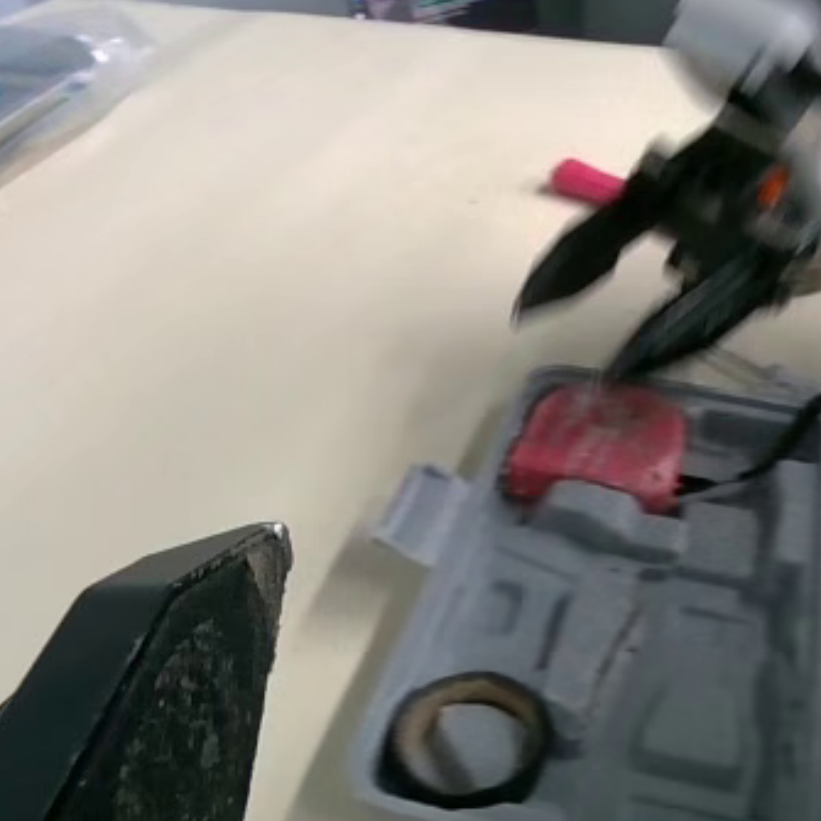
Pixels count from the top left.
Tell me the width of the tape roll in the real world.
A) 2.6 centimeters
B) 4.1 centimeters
B
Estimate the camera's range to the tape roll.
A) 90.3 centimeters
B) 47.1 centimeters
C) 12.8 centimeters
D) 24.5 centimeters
D
